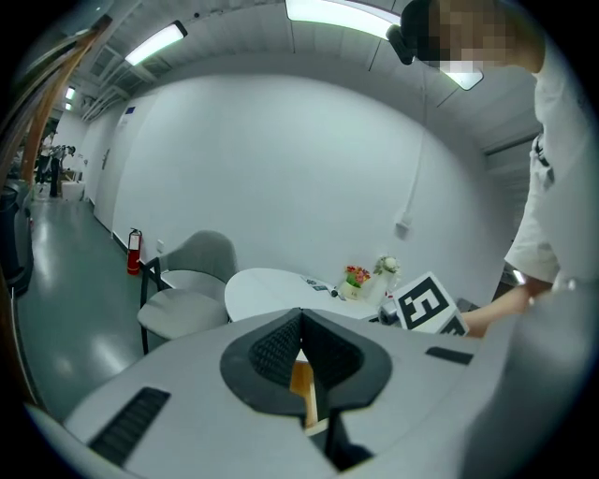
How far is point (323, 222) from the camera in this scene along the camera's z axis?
876mm

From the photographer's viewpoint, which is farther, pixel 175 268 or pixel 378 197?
pixel 378 197

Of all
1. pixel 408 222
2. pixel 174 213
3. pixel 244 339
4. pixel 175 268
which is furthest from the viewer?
pixel 174 213

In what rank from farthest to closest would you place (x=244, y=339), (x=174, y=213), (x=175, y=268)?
(x=174, y=213)
(x=175, y=268)
(x=244, y=339)

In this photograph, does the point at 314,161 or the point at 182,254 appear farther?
the point at 314,161

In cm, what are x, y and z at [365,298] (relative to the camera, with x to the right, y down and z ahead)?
(44.6, 40.9, 85.4)

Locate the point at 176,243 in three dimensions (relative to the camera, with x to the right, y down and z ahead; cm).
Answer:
(-102.8, 4.7, 96.9)

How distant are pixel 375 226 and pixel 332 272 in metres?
0.41

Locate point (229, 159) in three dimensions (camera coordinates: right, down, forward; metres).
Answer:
(-0.501, -0.572, 0.888)

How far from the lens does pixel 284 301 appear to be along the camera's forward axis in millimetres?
523

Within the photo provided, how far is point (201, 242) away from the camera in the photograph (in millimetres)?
770

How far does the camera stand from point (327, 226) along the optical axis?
2.876 ft

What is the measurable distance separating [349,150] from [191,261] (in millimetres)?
1247

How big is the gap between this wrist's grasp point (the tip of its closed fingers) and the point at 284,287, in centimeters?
55.7

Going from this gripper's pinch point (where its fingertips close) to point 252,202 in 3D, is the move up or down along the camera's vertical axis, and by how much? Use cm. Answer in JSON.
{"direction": "up", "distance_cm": 29.0}

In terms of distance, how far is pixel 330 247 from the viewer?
883 millimetres

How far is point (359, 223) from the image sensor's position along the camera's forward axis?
862 millimetres

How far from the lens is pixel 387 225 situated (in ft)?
2.79

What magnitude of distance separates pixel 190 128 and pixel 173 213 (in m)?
0.79

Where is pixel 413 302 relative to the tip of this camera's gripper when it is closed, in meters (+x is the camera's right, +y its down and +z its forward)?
(0.128, 0.024, 0.023)

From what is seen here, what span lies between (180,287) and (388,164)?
187.6 cm

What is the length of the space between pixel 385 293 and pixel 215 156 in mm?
1489

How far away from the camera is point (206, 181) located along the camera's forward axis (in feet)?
3.00

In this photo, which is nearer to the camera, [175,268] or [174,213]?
[175,268]

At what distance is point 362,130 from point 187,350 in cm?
122.6

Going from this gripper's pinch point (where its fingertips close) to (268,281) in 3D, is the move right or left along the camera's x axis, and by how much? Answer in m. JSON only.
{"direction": "left", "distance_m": 0.150}

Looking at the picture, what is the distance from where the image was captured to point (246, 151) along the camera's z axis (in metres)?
0.87
